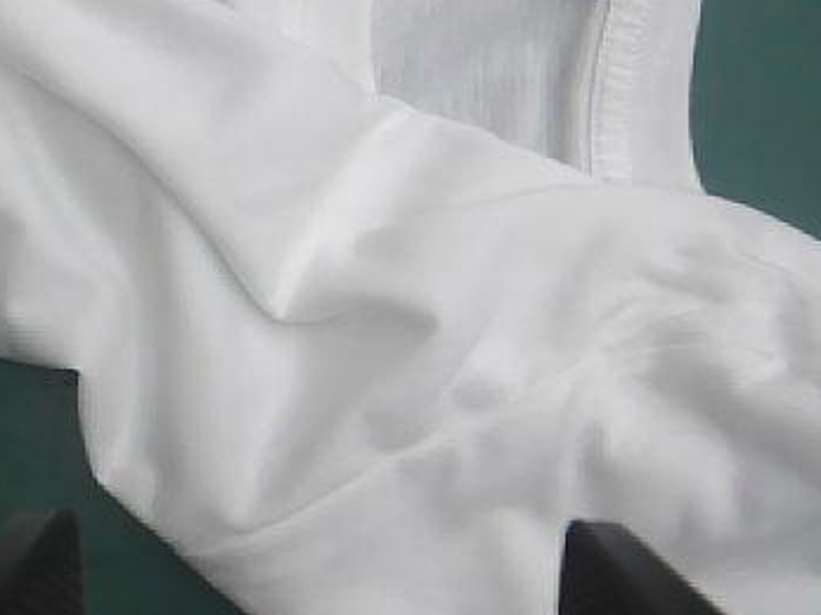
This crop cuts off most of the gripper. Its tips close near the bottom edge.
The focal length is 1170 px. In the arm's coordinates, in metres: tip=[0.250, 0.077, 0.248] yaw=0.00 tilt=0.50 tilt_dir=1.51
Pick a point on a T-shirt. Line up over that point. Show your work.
T-shirt: at (249, 100)
Spot straight below the gripper: (285, 516)
Gap right in the picture ≈ -0.012 m
Gap up in the picture ≈ 0.103 m
Picture right, in the arm's axes = (cos(yaw), sin(yaw)) = (cos(0.00), sin(0.00)) = (1.000, 0.000)
Picture up, in the arm's axes = (-sin(yaw), cos(yaw)) = (0.000, 1.000)
Move = gap right × picture right + gap up × picture up = -0.012 × (1.000, 0.000) + 0.103 × (0.000, 1.000) = (-0.012, 0.103) m
Goal = tip + move = (0.250, 0.077) + (-0.012, 0.103) = (0.238, 0.180) m
Length of the move = √((-0.012)² + 0.103²) = 0.104 m
Lined up before moving (within 0.02 m)? 0.104 ≥ 0.02, so no
